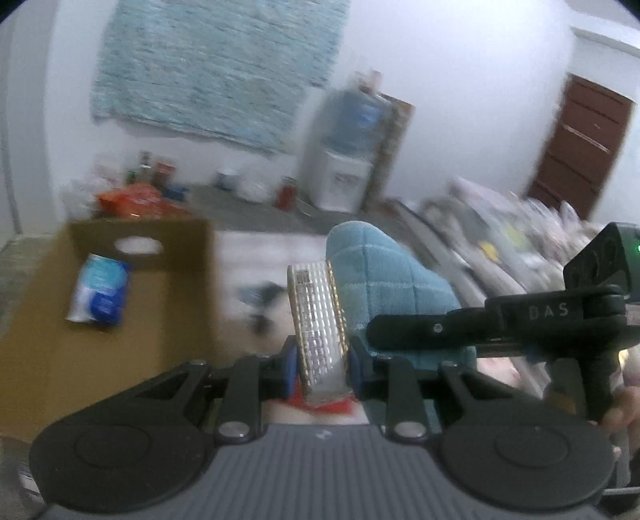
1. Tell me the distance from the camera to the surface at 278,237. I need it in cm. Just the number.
66
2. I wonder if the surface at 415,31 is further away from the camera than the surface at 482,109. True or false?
false
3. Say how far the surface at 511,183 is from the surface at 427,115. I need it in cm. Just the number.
121
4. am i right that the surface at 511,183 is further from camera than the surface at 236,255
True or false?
true
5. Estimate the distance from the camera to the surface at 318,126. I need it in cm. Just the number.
168
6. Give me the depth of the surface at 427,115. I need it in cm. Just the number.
172
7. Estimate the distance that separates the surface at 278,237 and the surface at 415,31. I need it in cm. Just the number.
175
